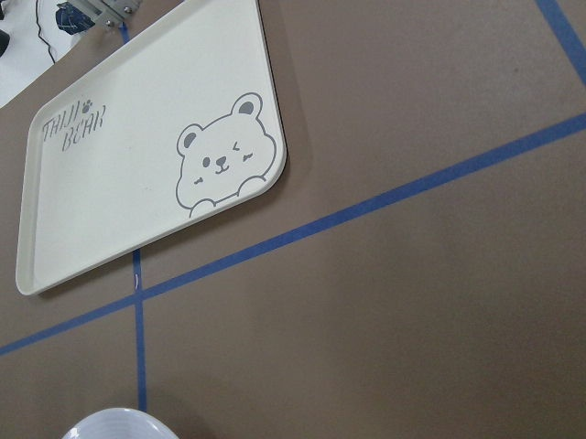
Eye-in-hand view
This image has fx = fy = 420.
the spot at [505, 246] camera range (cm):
25.4
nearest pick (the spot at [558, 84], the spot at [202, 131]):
spot at [558, 84]
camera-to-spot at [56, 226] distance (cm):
50.5
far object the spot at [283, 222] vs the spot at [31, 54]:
spot at [31, 54]
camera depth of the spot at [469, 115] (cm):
28.5
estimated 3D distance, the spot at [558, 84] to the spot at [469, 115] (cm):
5.3
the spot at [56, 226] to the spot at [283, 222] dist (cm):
32.0
